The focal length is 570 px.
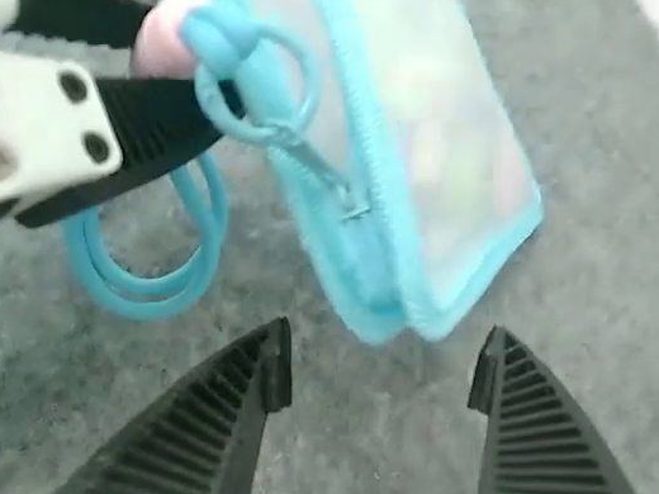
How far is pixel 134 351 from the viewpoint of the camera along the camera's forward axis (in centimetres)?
21.0

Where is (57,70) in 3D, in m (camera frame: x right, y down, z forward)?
(-0.045, -0.029, 0.096)

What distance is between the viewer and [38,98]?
9.2cm

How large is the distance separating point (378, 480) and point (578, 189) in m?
0.180

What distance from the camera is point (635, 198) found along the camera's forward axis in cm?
30.6

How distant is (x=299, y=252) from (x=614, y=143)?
0.639 feet

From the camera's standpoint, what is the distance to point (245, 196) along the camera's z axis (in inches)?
9.42

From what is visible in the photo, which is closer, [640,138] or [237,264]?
[237,264]

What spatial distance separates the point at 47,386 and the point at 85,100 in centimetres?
13.4

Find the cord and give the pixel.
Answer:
(141, 281)

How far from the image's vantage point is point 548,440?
0.301ft

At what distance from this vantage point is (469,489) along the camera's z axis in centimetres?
23.3

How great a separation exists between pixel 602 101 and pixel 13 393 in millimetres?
318

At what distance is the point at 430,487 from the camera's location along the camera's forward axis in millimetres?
228

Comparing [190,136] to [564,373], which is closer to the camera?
[190,136]

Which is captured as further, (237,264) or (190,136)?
(237,264)

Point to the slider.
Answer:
(354, 202)

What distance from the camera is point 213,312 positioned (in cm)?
22.2

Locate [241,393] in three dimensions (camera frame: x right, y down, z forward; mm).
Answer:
(-16, 27, 107)
